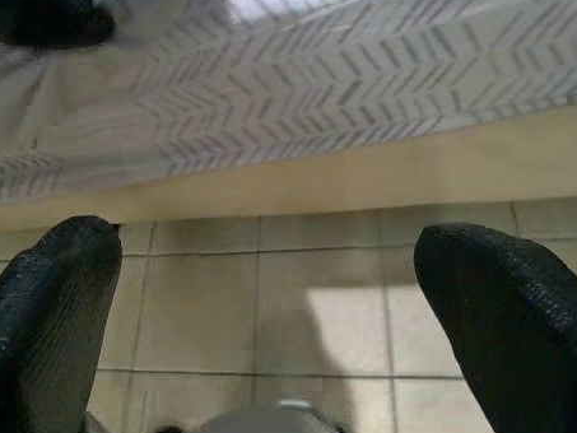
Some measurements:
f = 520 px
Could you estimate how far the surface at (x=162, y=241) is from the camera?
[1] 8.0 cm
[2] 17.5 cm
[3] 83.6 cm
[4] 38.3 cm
[3]

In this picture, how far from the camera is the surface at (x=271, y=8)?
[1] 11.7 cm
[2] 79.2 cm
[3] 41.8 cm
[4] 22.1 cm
[3]

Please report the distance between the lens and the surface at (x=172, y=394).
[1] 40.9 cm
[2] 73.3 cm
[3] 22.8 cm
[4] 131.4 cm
[2]

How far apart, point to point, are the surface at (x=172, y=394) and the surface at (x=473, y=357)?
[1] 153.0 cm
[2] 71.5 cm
[2]

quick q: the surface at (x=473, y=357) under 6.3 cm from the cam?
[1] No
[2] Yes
[1]

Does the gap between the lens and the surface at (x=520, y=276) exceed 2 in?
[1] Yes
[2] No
[1]

